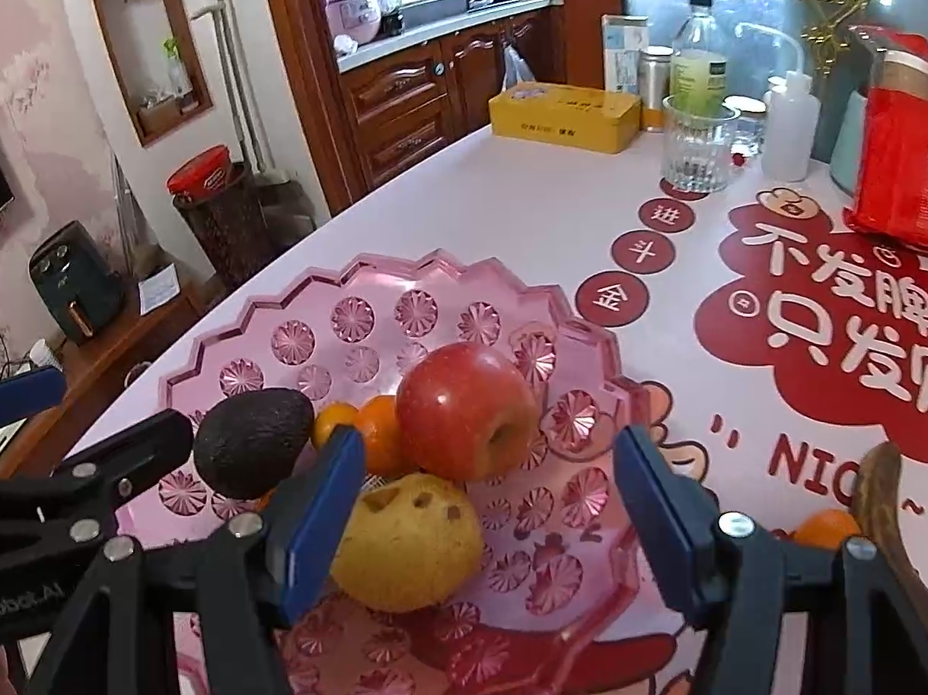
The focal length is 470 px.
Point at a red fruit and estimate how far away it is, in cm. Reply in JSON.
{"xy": [468, 409], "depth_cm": 19.8}
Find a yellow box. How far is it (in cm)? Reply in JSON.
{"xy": [548, 114], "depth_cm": 54.3}
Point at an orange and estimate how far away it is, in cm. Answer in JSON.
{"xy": [827, 529], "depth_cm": 16.2}
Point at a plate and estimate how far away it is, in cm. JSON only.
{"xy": [409, 683], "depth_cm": 13.7}
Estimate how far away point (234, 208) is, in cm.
113.6
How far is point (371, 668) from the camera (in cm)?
14.8
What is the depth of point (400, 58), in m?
1.310
